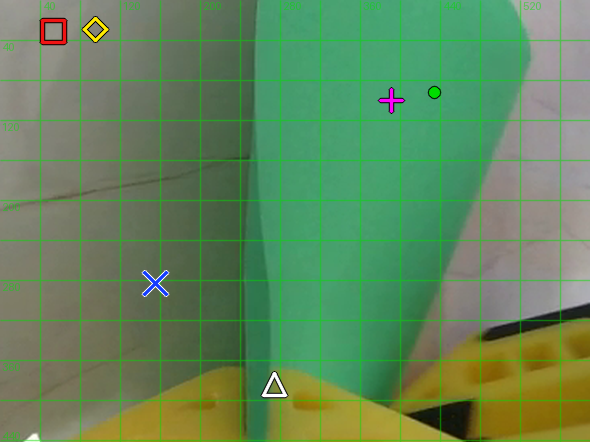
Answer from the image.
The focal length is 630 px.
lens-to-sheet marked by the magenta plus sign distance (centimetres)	13
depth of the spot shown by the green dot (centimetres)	14
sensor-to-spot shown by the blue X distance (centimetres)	10
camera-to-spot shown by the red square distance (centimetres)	8
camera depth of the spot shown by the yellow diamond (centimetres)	9
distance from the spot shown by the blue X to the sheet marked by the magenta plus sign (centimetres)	6
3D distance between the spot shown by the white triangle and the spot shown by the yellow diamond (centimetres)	5
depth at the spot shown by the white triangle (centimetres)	8
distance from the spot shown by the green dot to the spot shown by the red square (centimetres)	9
